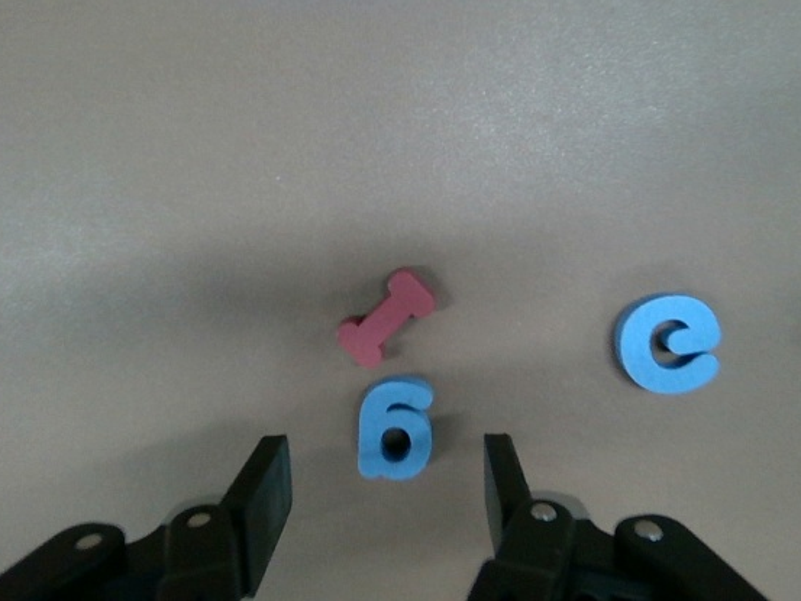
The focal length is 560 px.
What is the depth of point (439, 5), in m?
0.170
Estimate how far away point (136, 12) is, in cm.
17.3
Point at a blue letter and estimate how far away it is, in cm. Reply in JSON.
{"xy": [396, 430], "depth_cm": 18.6}
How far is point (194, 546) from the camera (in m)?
0.104
